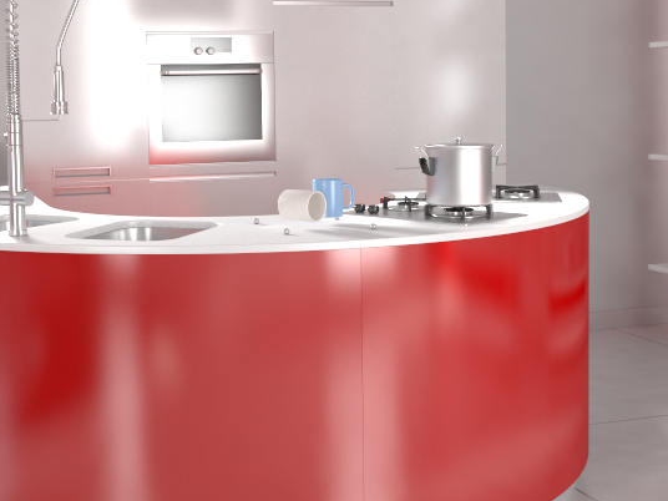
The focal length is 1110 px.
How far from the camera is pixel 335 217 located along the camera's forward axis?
2.97 meters

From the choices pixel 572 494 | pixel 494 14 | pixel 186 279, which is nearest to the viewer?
pixel 186 279

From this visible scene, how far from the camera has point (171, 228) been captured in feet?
10.2

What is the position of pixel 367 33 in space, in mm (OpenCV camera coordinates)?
(156, -1024, 5183)

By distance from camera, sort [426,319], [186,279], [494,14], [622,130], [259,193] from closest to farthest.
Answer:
[186,279] < [426,319] < [259,193] < [494,14] < [622,130]

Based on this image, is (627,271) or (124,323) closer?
(124,323)

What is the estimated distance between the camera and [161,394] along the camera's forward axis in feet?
8.65

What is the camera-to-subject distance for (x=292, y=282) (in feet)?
8.64

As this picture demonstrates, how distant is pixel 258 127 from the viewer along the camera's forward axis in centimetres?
504

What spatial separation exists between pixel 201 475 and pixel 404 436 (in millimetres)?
509

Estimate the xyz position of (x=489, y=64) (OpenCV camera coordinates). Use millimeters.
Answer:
(755, -912, 5439)

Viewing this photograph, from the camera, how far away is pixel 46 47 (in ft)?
15.2

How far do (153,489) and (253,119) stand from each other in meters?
2.63

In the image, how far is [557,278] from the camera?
123 inches

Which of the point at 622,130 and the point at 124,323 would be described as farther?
the point at 622,130

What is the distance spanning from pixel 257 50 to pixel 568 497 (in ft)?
8.15

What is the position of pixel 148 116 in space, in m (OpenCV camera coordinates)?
(-0.82, -0.59, 4.85)

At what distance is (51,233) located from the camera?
2.83 meters

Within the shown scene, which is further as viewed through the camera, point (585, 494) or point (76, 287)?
point (585, 494)

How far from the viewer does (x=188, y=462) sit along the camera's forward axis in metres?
2.66

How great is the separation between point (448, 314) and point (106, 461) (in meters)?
0.91

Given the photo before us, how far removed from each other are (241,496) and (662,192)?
386 centimetres

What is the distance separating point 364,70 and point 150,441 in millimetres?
2922
